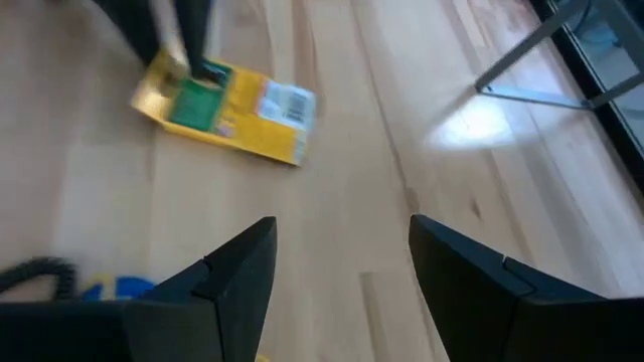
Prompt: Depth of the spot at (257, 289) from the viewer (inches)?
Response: The depth is 3.2 in.

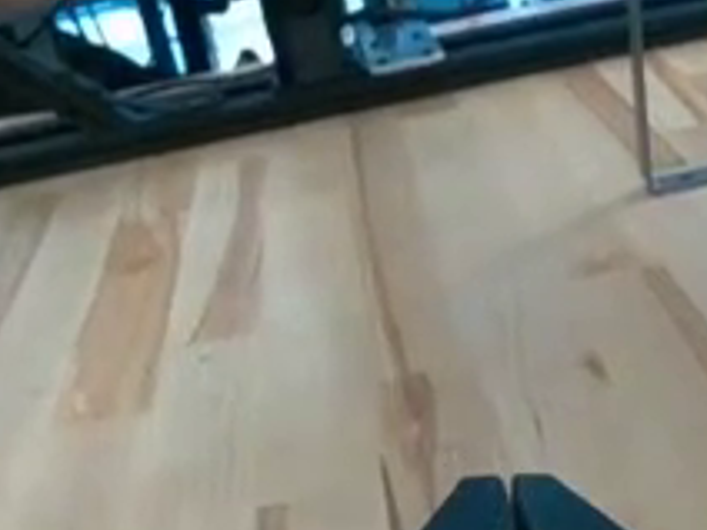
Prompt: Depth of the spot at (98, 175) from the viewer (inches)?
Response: The depth is 28.6 in.

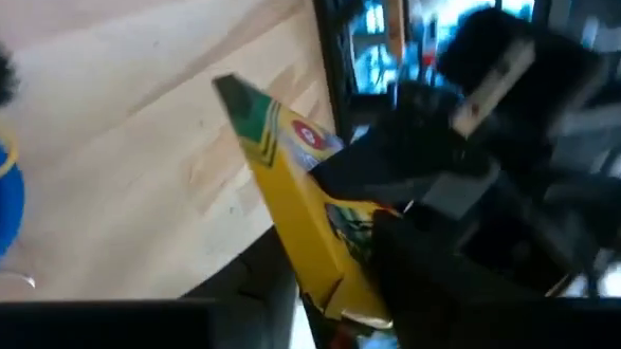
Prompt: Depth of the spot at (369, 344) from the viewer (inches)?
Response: The depth is 3.3 in.

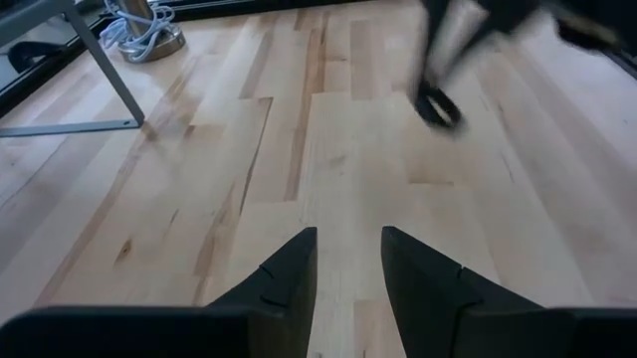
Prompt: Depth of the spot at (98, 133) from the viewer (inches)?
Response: The depth is 14.2 in.

